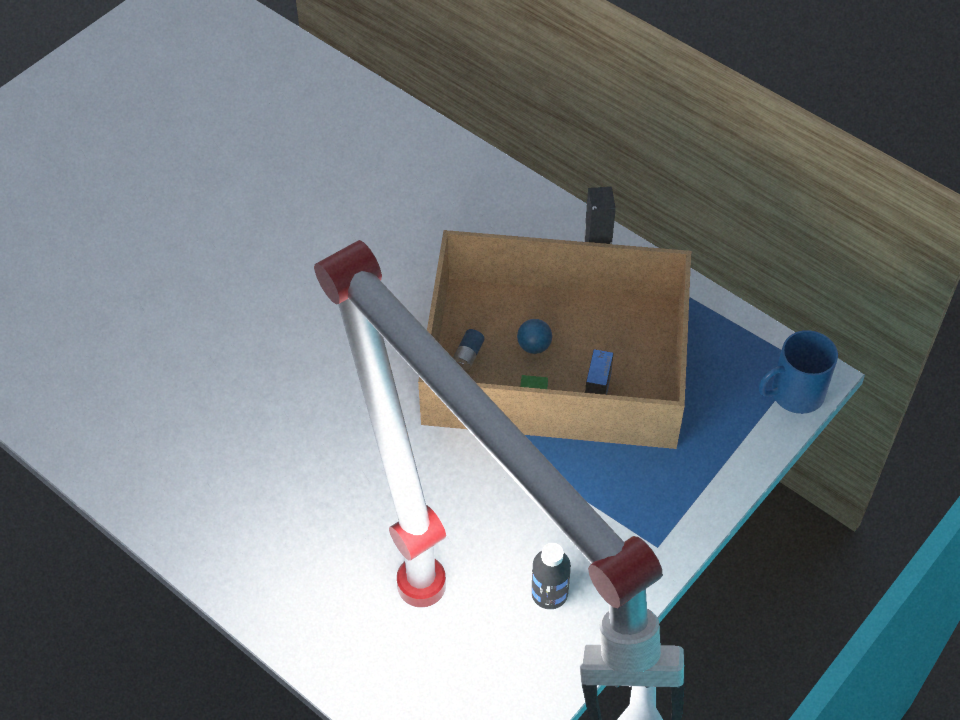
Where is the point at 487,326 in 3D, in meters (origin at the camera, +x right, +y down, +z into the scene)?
(0.012, -0.055, 2.504)

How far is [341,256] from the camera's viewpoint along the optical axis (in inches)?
69.15

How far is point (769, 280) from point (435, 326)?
81.7 cm

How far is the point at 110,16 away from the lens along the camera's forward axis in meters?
2.943

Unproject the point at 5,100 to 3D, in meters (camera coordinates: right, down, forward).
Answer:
(-0.874, -0.478, 2.813)

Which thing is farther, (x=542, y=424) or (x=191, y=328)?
(x=191, y=328)

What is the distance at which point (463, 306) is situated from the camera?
8.296 ft

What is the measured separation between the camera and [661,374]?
2447 millimetres

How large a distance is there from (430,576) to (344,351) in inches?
18.38

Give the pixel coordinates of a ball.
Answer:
[534, 336]

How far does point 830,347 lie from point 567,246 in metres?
0.444

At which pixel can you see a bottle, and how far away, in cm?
(550, 577), 213.9 cm

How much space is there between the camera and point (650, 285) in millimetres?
2515

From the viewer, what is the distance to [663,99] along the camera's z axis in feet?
9.142

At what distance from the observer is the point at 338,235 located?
2.622 meters

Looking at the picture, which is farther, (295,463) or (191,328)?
(191,328)

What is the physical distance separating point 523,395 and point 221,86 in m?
0.947

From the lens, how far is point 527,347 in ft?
8.003

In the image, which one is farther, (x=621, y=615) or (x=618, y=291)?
(x=618, y=291)
